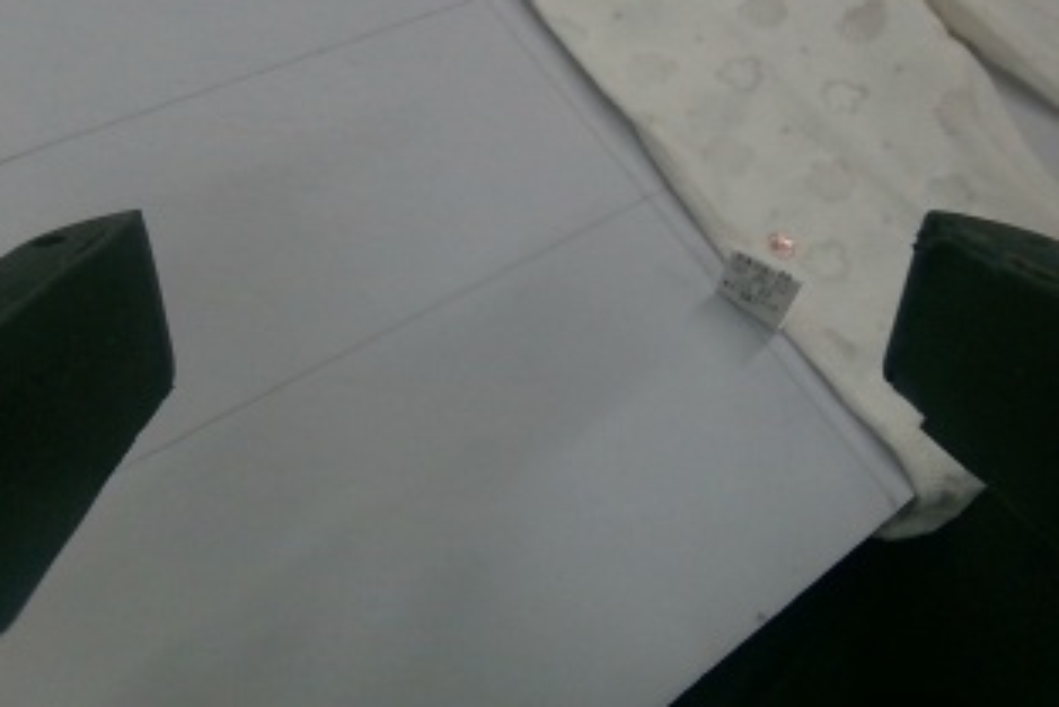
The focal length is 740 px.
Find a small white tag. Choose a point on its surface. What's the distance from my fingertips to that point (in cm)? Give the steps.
Where the fingertips would meet: at (509, 272), depth ≈ 10.8 cm
Small white tag: at (759, 285), depth ≈ 19.5 cm
Ahead = object depth − fingertip depth = 19.5 − 10.8 = 8.7 cm
Right of the fingertips ≈ 7.0 cm
Down from the fingertips ≈ 0.0 cm
Distance = √(ahead² + right² + down²) = √(8.7² + 7.0² + 0.0²) = 11.2 cm
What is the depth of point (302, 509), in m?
0.165
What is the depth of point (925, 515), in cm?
18.8
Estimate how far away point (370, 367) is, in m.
0.183
